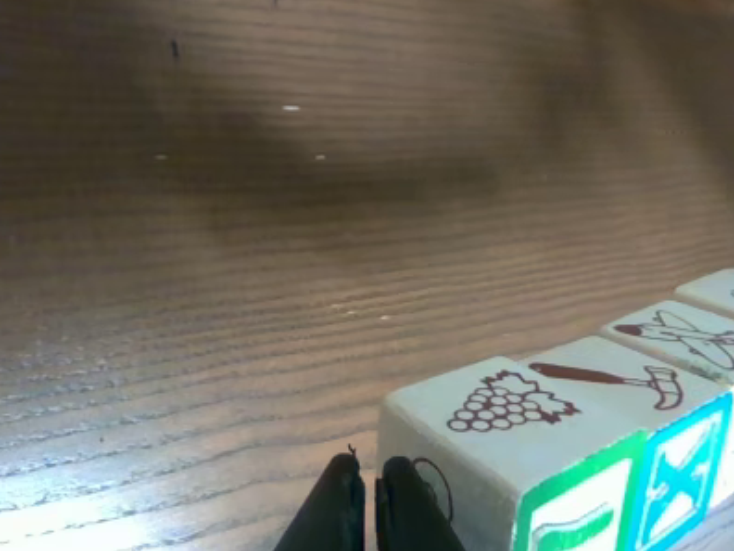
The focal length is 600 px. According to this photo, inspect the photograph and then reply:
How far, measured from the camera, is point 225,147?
0.178 metres

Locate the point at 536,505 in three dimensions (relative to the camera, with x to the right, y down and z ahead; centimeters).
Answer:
(2.3, 3.1, 8.0)

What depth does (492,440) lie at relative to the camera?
0.286 feet

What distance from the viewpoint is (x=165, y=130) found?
0.169 metres

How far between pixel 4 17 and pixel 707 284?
187 mm

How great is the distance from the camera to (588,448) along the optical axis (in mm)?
87

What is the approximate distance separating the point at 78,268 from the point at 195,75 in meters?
0.063

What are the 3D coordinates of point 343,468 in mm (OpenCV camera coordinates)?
(-3, 28, 87)

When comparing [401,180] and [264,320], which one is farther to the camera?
[401,180]

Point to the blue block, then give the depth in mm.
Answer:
(684, 477), 103 mm

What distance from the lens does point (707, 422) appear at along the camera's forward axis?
4.09 inches

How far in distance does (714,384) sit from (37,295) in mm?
154

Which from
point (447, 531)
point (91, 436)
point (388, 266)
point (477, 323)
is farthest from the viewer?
point (477, 323)

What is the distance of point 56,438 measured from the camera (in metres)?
0.155

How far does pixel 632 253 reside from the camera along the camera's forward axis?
29.1 centimetres

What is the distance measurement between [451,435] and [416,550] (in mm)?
26

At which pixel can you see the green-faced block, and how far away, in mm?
(573, 533), 86 mm

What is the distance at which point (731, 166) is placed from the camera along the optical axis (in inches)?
13.40

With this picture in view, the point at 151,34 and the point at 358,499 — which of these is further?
the point at 151,34
